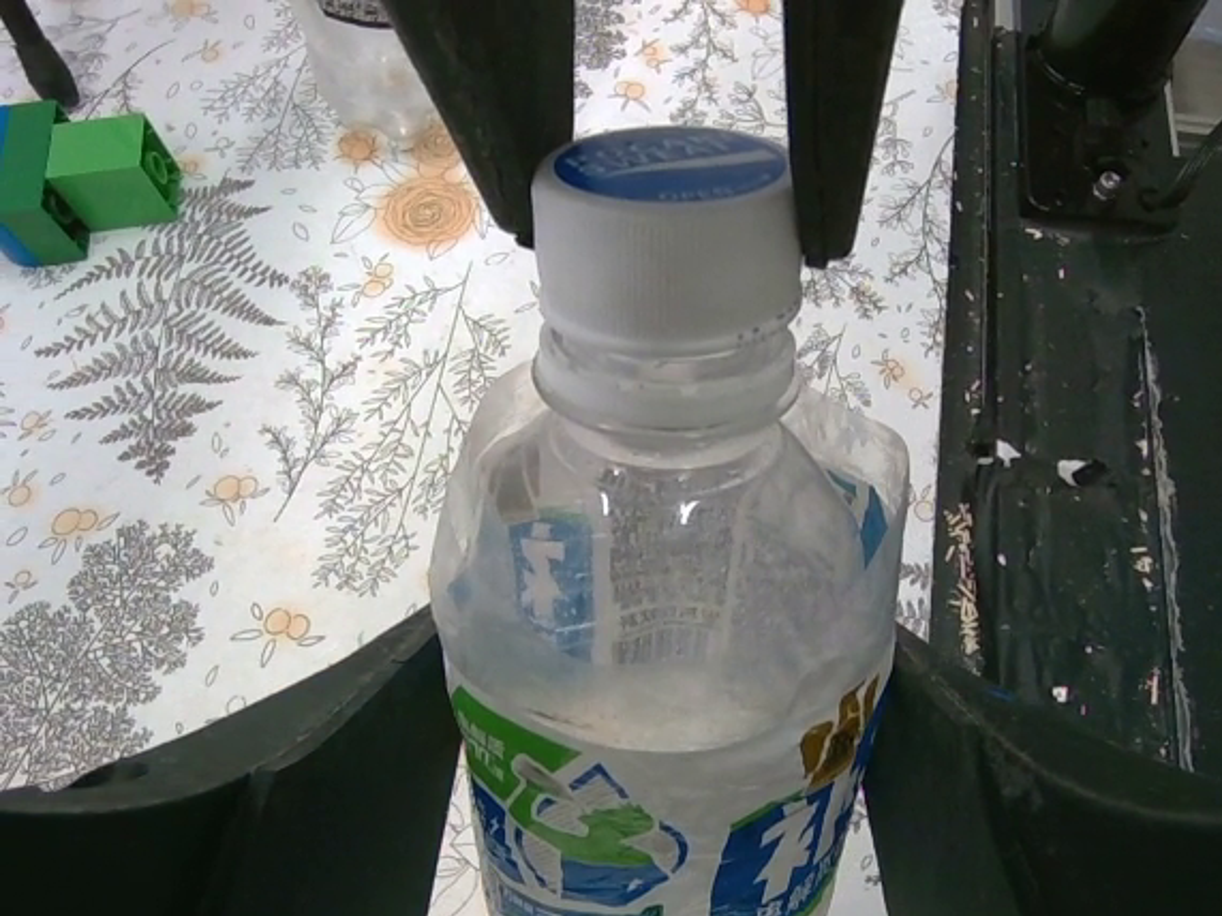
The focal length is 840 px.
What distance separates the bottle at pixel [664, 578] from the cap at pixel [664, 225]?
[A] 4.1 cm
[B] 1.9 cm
[A]

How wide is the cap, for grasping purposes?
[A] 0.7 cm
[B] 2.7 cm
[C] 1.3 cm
[B]

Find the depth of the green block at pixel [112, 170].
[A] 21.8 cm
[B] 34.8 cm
[B]

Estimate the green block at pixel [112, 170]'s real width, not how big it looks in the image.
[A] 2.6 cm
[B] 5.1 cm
[B]

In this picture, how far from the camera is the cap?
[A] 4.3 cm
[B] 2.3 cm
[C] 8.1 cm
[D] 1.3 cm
[C]

